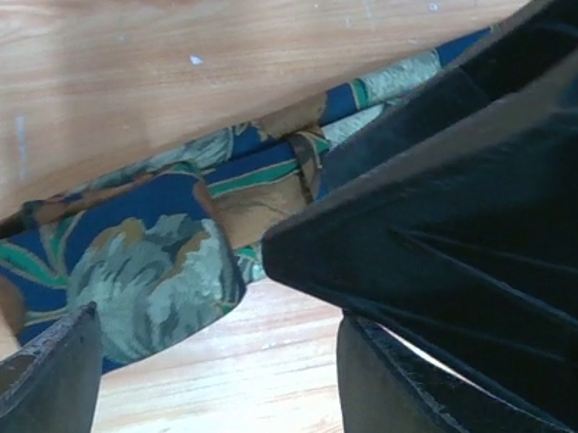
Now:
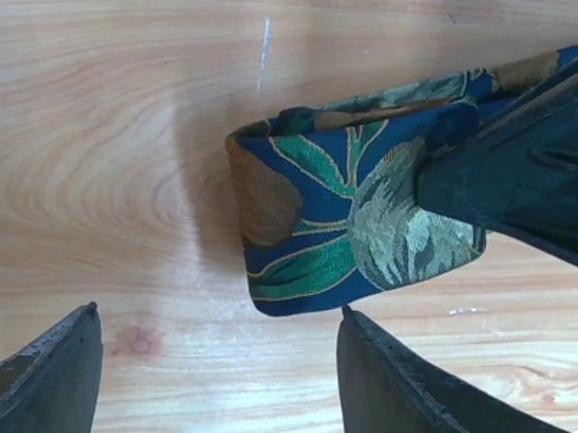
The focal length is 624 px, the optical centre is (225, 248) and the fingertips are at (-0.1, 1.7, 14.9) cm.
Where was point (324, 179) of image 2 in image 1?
[33, 274]
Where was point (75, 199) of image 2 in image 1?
out of view
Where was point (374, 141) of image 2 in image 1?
[72, 233]
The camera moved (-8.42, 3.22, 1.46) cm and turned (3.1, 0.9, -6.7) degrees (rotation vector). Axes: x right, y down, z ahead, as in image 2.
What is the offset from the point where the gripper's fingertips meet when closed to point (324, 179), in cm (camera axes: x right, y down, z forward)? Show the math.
In image 1: (33, 274)
Lens distortion: small
Without the rotation = (33, 274) rotated by (-3.1, -0.9, 6.7) degrees = (18, 285)
Disparity in x = 18 - 324 = -306 px
Pixels from centre = 18 - 225 = -207 px
Depth = (focal length * move right - pixels from centre * move ahead) / disparity = (624 * (-8.42) - (-207) * 1.46) / (-306) = (-5254.08 - (-302.22)) / (-306) = -4951.86 / (-306) = 16.2 cm
Right of the camera = (x - centre x) * depth / focal length = (324 - 225) * 16.2 / 624 = 2.6 cm
Down from the camera = (y - centre y) * depth / focal length = (179 - 248) * 16.2 / 624 = -1.8 cm
Offset = (right, down, depth) - fingertips = (2.6, -1.8, 16.2) - (-0.1, 1.7, 14.9) = (2.7, -3.5, 1.3) cm
Would closing now pinch that exact spot? no
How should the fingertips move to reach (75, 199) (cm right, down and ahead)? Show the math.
In image 1: out of view, so can't triangulate
Estimated depth ~ 19.6 cm
Right of the camera = (x - centre x) * depth / focal length = (75 - 225) * 19.6 / 624 = -4.7 cm
Down from the camera = (y - centre y) * depth / focal length = (199 - 248) * 19.6 / 624 = -1.5 cm
Offset = (right, down, depth) - fingertips = (-4.7, -1.5, 19.6) - (-0.1, 1.7, 14.9) = (-4.6, -3.2, 4.7) cm
Would closing now pinch that exact spot? no
